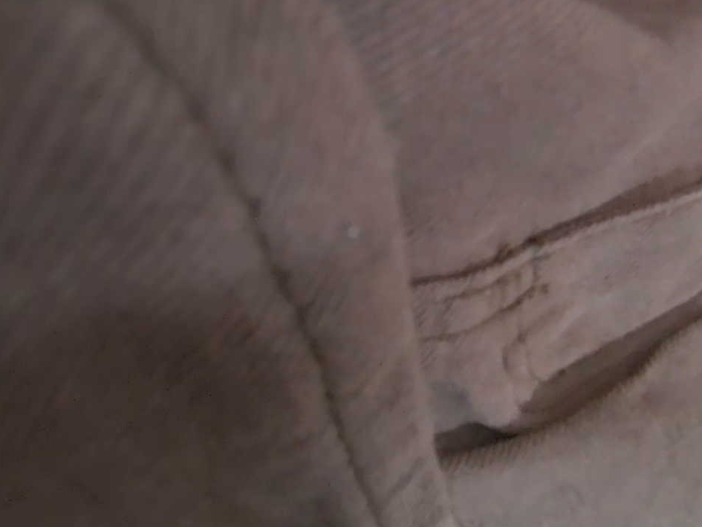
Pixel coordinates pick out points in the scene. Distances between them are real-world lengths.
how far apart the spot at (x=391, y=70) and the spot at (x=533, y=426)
74 mm
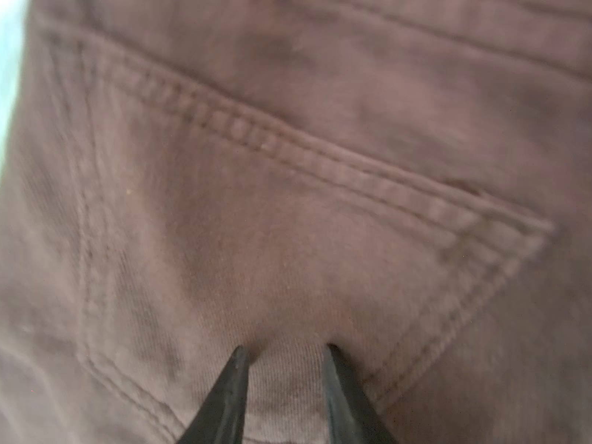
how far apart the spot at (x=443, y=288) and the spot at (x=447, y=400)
37 mm
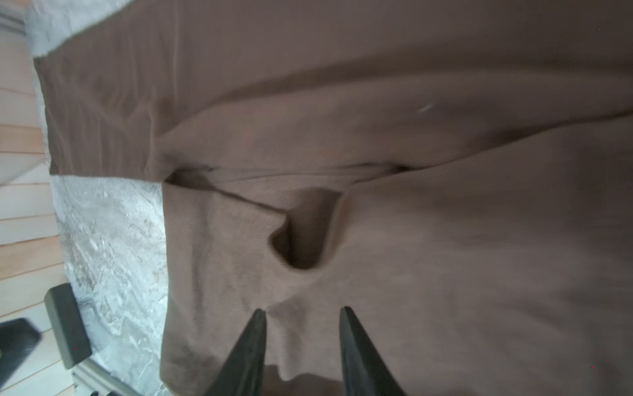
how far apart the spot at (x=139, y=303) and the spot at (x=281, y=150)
361 mm
